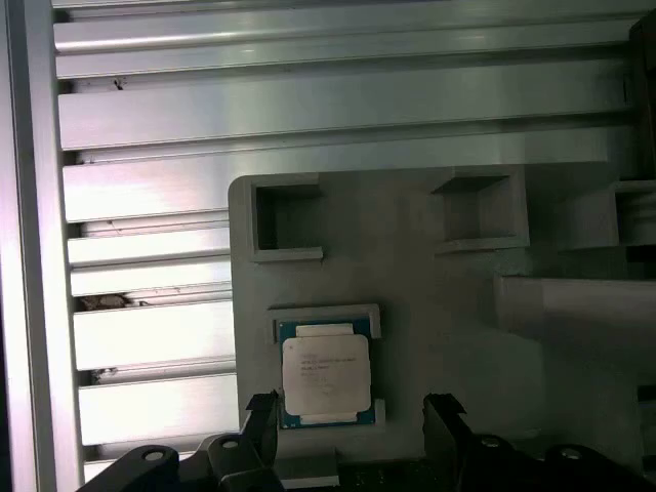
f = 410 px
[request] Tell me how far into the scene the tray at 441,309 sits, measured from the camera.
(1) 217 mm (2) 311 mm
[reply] (1) 217 mm
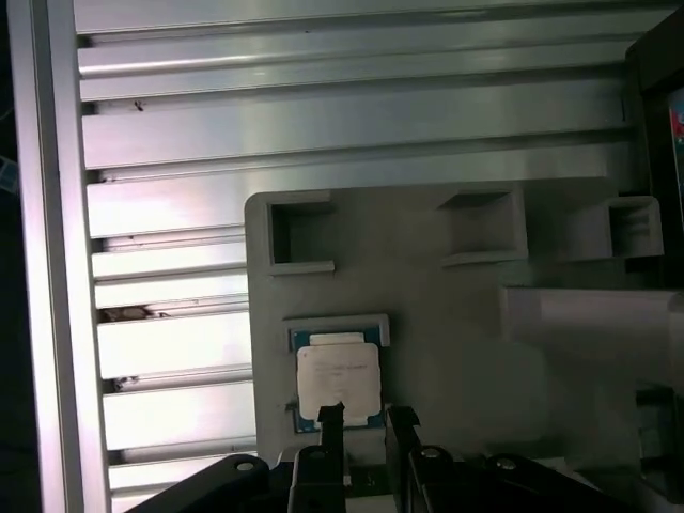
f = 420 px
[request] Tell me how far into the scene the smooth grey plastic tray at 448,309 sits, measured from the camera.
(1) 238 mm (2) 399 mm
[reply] (1) 238 mm
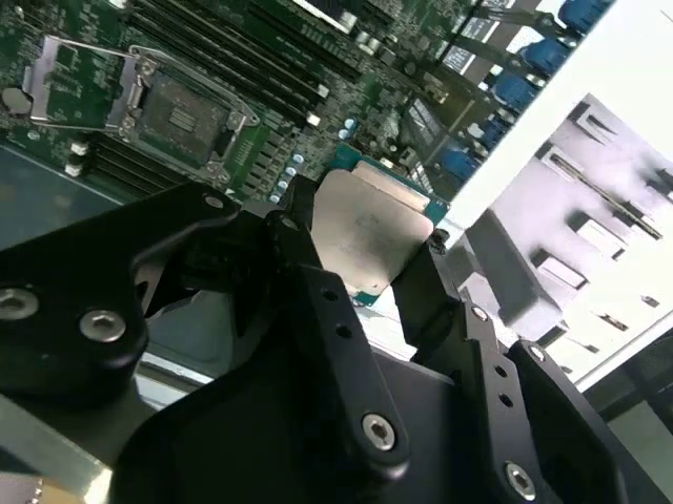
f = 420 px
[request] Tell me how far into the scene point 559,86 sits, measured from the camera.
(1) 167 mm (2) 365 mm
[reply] (1) 167 mm
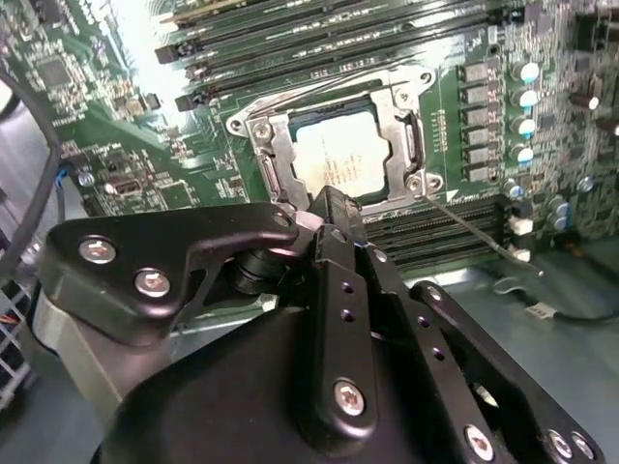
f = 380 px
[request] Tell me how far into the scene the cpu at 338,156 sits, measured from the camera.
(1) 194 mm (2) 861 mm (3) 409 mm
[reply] (1) 194 mm
